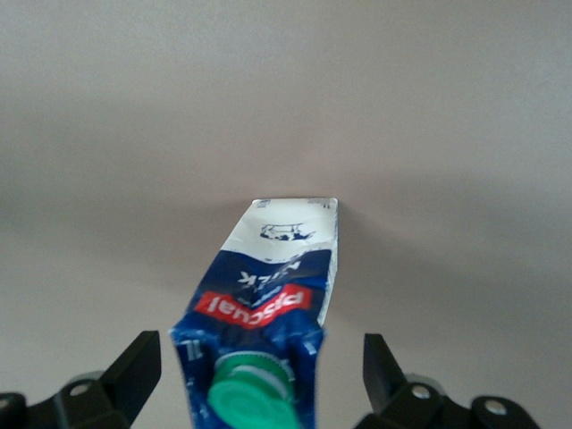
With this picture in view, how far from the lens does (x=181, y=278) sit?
1.143 feet

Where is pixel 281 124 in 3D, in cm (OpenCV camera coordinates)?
(-0.6, -7.6, 28.7)

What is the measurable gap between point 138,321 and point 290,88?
289 mm

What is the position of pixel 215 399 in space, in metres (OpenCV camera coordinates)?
(-0.027, 0.068, 0.127)

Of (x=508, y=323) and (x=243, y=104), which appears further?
(x=508, y=323)

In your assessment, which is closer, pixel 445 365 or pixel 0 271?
pixel 445 365

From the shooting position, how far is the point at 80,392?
10.4cm

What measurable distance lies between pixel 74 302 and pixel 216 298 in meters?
0.302

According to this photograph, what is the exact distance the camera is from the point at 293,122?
285 millimetres

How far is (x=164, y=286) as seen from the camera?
1.163 ft

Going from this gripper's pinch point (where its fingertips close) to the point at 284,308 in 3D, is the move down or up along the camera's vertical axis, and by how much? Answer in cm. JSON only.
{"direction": "up", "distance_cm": 1.9}

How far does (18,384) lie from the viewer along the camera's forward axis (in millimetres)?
432

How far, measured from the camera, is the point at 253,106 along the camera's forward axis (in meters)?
0.285

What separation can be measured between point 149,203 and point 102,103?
96 mm

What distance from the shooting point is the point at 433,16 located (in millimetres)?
247

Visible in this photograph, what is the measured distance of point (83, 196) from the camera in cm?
33.4

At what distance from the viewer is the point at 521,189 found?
276 millimetres

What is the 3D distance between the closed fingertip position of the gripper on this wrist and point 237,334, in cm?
2.8

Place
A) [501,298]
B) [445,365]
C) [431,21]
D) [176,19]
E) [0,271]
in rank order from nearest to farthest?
1. [431,21]
2. [176,19]
3. [501,298]
4. [445,365]
5. [0,271]

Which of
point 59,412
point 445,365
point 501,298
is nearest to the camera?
point 59,412

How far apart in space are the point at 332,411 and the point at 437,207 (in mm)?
250

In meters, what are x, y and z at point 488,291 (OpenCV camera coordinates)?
(0.179, 0.068, 0.307)

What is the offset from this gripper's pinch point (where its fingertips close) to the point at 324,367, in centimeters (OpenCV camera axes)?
(4.9, 9.8, 19.5)

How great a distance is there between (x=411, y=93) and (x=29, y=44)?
0.323 m

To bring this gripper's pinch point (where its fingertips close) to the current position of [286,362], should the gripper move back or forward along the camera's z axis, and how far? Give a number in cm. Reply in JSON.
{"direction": "back", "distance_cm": 3.2}

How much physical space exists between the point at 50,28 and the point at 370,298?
366 millimetres
